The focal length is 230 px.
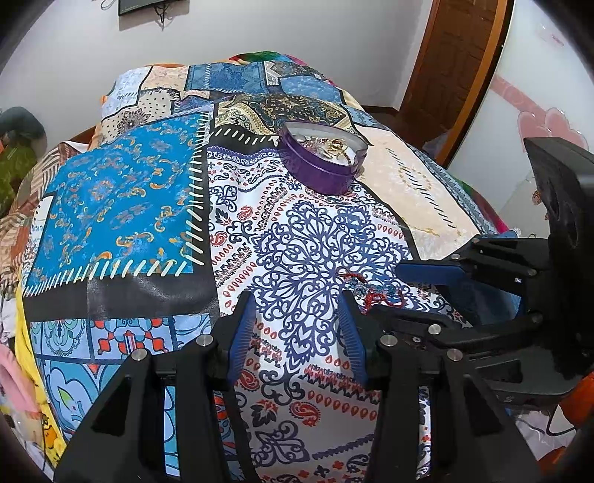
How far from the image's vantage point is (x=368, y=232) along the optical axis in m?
0.185

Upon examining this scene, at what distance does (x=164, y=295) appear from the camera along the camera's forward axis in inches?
5.04

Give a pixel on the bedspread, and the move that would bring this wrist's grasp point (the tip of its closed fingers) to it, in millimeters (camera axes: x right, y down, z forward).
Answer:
(123,201), offset (-157, -69, 29)

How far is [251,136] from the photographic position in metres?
0.259

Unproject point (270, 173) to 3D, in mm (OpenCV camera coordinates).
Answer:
(-26, -64, 215)

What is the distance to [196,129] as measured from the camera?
250 millimetres

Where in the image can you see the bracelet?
(371,292)

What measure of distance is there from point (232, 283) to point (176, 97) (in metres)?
0.571

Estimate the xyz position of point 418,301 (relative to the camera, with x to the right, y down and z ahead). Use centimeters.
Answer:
(8.9, 4.5, 14.7)

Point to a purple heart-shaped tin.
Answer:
(320,158)

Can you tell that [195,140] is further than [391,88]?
No

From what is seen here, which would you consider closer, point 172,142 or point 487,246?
point 487,246

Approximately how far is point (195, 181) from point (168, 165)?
51 millimetres

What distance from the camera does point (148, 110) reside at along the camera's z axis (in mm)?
404

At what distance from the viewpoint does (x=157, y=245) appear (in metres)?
0.143

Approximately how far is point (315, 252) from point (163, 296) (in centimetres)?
11.2

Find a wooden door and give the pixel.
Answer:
(452,67)

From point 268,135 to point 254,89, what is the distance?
44.5 cm

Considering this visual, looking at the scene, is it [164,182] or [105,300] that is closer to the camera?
[105,300]

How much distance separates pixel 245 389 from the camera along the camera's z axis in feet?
0.347

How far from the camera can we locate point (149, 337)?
0.113 m
